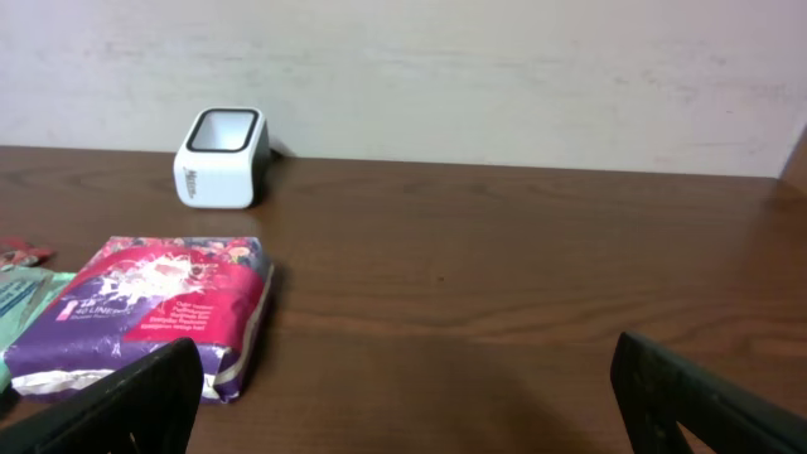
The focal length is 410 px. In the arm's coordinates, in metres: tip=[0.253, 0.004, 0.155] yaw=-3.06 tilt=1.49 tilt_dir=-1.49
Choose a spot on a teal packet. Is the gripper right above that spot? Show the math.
Teal packet: at (32, 285)
Where the gripper would land: below the image
Error right in the image: about -0.280 m
Error up in the image: about 0.175 m
Image right, in the arm's axes = (cos(yaw), sin(yaw)) = (cos(-3.06), sin(-3.06)) = (-0.997, -0.082)
Image up, in the arm's axes = (-sin(yaw), cos(yaw)) = (0.082, -0.997)
Move = error right * image right + error up * image up = -0.280 * (-0.997, -0.082) + 0.175 * (0.082, -0.997) = (0.294, -0.152) m
New position = tip + move = (0.253, 0.004) + (0.294, -0.152) = (0.547, -0.148) m
Length of the move = sqrt(0.294^2 + (-0.152)^2) = 0.331 m
Lined up (within 0.02 m)? 0.331 >= 0.02, so no
